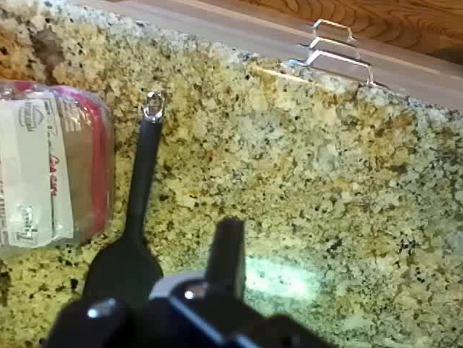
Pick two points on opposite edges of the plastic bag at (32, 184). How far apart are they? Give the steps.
Actual span ≈ 17.0 cm
Edge pixels: (14, 81), (44, 245)
Span in the image = √((44 - 14)² + (245 - 81)²) = 167 px
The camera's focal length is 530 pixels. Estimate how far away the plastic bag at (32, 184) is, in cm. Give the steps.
Distance from the camera = focal length · actual span / span in the image = 530 · 17.0 / 167 = 54.0 cm
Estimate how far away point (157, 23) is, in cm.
56.9
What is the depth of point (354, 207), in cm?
60.6
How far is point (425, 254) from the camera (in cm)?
62.6
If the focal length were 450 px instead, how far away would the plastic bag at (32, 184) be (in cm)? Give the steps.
Distance from the camera = focal length · actual span / span in the image = 450 · 17.0 / 167 = 45.8 cm
